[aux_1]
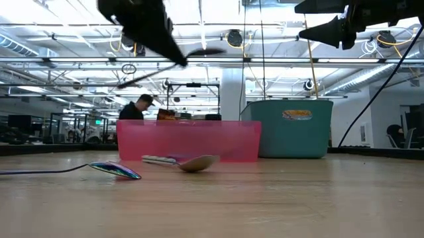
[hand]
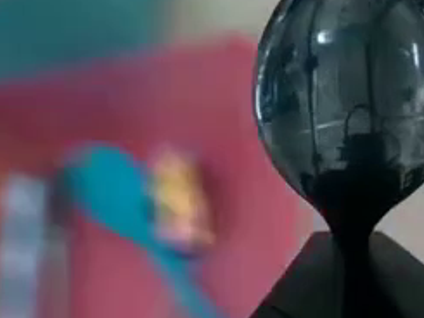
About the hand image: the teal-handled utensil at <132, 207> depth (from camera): 30.6 centimetres
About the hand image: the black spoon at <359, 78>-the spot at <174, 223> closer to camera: the black spoon at <359, 78>
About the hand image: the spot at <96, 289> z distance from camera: 29.8 centimetres
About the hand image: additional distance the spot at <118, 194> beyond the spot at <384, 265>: 22.6 centimetres
